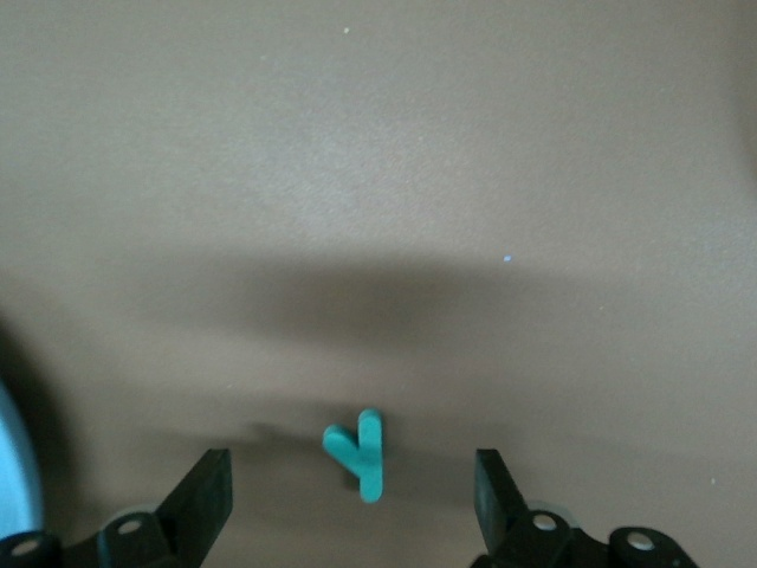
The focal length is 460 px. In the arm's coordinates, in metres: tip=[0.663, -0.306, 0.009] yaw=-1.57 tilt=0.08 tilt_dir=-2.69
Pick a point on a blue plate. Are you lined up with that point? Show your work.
Blue plate: pixel (19, 476)
Where the gripper would land: (354, 445)
Offset right in the picture ≈ -0.110 m
Offset up in the picture ≈ 0.004 m
Picture right, in the arm's axes = (cos(yaw), sin(yaw)) = (cos(-1.57), sin(-1.57)) = (0.001, -1.000)
Picture up, in the arm's axes = (-sin(yaw), cos(yaw)) = (1.000, 0.001)
Move = offset right · picture right + offset up · picture up = -0.110 · (0.001, -1.000) + 0.004 · (1.000, 0.001) = (0.004, 0.110) m
Target = tip + move = (0.663, -0.306) + (0.004, 0.110) = (0.667, -0.196) m
Distance to move = √(0.004² + 0.110²) = 0.110 m
Lined up (within 0.02 m)? 0.110 ≥ 0.02, so no
